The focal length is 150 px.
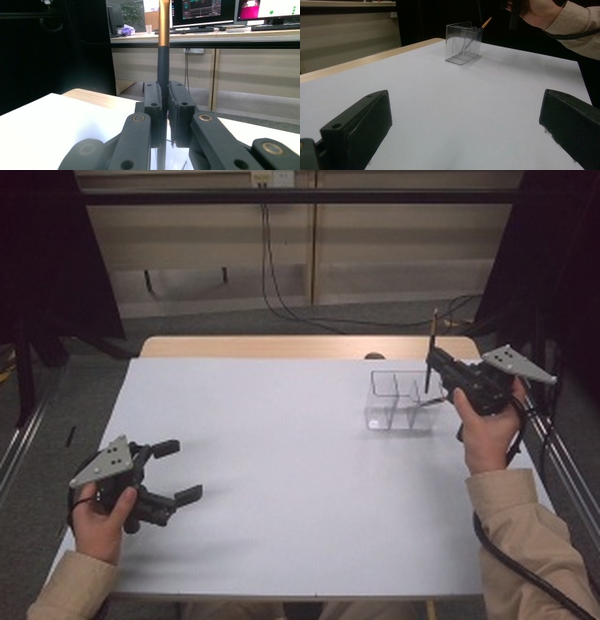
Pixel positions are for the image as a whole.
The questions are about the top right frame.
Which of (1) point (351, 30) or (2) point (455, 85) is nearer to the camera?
(2) point (455, 85)

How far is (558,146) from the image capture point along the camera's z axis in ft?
0.689

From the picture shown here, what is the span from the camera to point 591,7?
1.212 feet

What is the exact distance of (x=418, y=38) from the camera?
1511mm

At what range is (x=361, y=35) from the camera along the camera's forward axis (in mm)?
1453

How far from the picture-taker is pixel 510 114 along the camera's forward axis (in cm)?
26.1

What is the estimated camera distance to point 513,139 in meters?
0.216

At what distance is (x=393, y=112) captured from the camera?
0.810 ft

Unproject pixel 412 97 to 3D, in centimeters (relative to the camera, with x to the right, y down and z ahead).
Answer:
(-7.0, 2.3, 28.8)

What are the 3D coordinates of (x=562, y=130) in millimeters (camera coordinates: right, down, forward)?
(58, 23, 79)

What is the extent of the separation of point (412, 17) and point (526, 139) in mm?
1418

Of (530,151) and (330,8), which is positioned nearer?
(530,151)

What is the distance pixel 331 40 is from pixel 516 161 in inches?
62.15

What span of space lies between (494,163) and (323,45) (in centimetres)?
154.6

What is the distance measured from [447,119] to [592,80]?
923mm

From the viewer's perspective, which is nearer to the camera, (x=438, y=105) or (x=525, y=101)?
(x=438, y=105)

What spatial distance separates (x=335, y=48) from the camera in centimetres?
130.2
